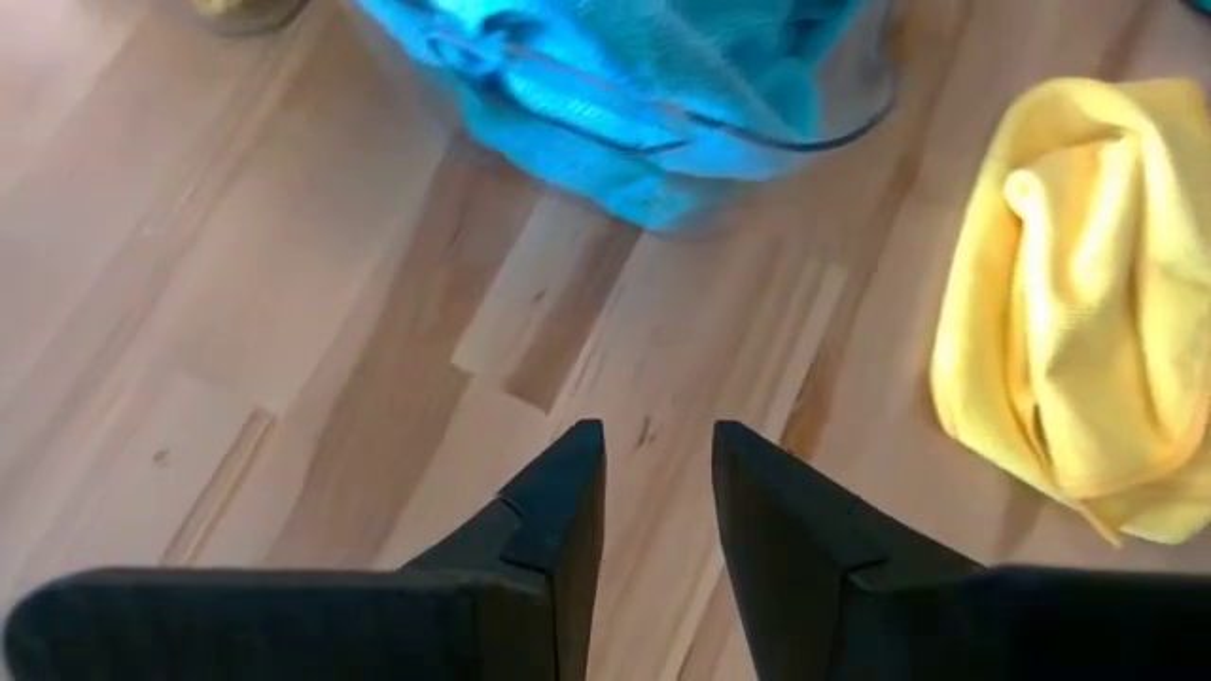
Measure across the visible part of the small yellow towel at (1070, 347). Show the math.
Physical size ≈ 18.0 cm
Endpoints: (1070, 80), (1070, 506)
Apparent size = 506 − 80 = 426 px
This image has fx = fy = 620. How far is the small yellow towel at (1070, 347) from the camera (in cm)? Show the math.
Depth = focal length × physical size / apparent size = 620 × 18.0 / 426 = 26.2 cm
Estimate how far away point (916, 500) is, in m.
0.250
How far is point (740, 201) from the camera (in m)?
0.263
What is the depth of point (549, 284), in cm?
24.7
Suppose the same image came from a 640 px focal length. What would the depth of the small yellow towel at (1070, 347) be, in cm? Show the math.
Depth = focal length × physical size / apparent size = 640 × 18.0 / 426 = 27.0 cm
